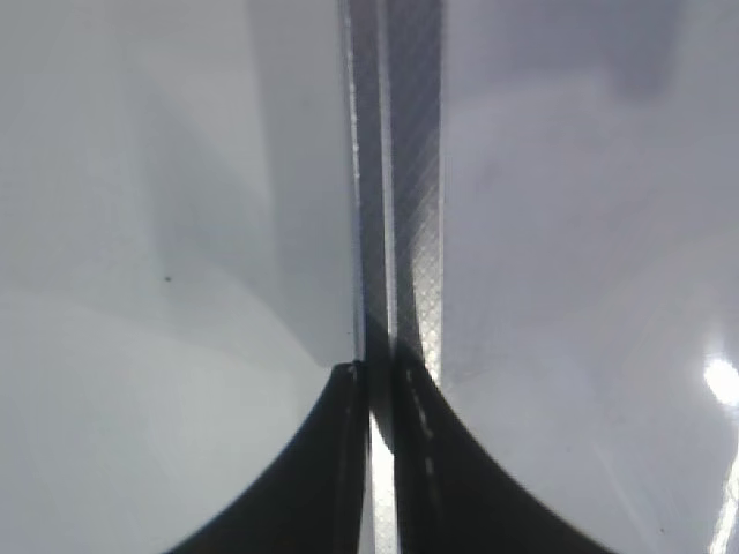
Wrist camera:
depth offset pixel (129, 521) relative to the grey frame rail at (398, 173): 2.7 cm
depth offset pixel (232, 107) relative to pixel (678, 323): -3.3 cm
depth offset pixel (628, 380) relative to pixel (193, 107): 3.8 cm
